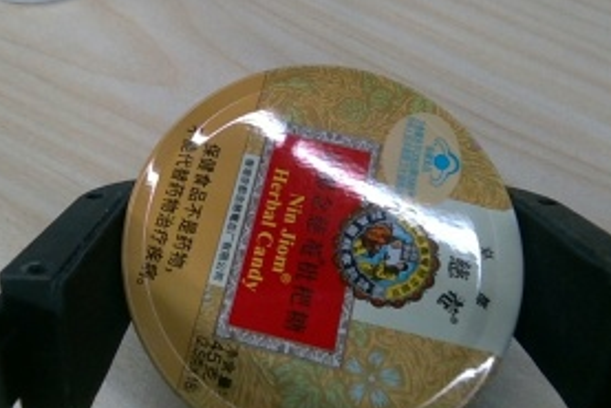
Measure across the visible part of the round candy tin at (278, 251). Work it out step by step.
Actual size ~ 6.0 cm
Edges: (124, 251), (519, 251)
Size in pixels = 519 - 124 = 395 px
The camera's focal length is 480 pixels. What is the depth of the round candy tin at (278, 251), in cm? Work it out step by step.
Distance = focal length * actual size / size in pixels = 480 * 6.0 / 395 = 7.3 cm
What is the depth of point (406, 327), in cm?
6.7
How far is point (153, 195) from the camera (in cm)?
7.4
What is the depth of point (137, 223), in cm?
7.3
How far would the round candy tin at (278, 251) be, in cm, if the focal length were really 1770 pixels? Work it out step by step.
Distance = focal length * actual size / size in pixels = 1770 * 6.0 / 395 = 26.9 cm
